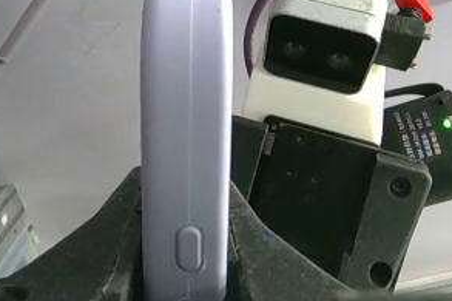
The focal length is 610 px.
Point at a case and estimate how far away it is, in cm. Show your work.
Location: (187, 124)
Edges: (142, 217), (227, 217)
Apparent size = 227 − 142 = 85 px
True size ≈ 1.1 cm
Distance from the camera = focal length × true size / apparent size = 610 × 1.1 / 85 = 7.9 cm
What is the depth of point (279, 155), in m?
0.242
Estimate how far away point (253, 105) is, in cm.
25.5
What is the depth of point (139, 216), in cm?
10.9
